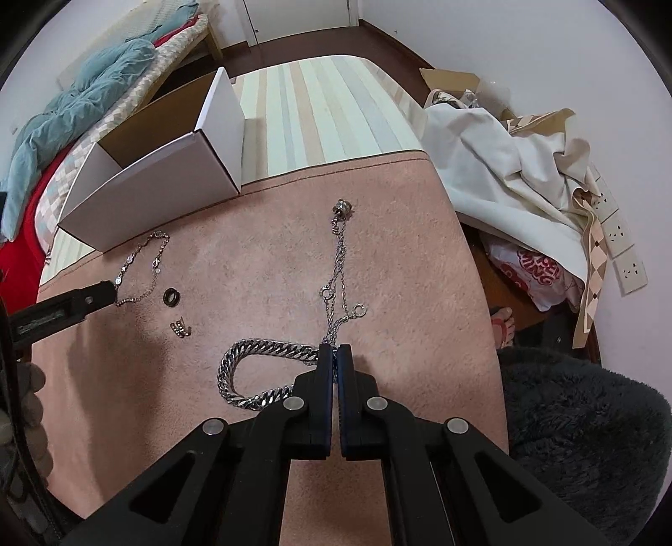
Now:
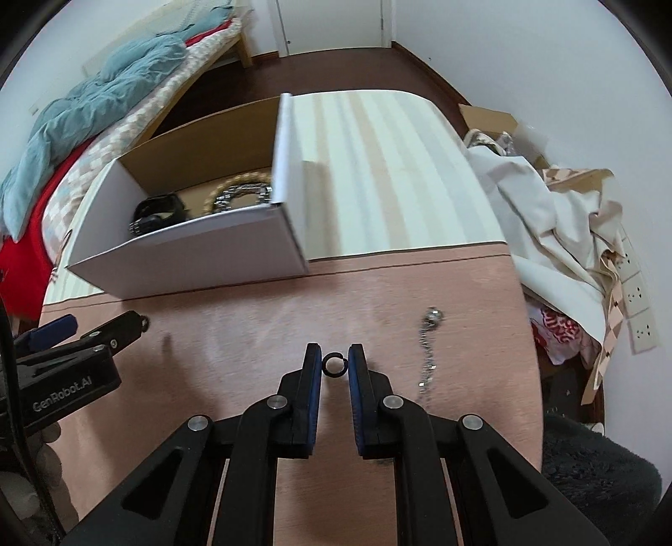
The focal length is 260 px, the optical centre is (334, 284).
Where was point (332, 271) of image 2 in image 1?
[259, 189]
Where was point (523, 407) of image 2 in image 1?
[458, 293]
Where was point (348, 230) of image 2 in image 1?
[274, 159]
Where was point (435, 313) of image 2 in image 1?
[343, 204]
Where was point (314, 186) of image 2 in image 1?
[251, 135]
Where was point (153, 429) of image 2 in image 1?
[120, 351]
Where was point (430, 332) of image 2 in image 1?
[340, 222]
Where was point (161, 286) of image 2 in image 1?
[131, 228]
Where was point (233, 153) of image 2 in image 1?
[187, 122]
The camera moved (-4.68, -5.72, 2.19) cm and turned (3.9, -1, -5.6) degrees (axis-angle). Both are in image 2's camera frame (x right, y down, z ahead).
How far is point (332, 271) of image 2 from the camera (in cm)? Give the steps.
Same point in image 1: (259, 189)
Lens distortion: too large to triangulate
Estimated depth ~ 17.0 cm
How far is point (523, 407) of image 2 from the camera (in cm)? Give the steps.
Same point in image 1: (458, 293)
Lens distortion: too large to triangulate
Estimated depth ~ 12.1 cm
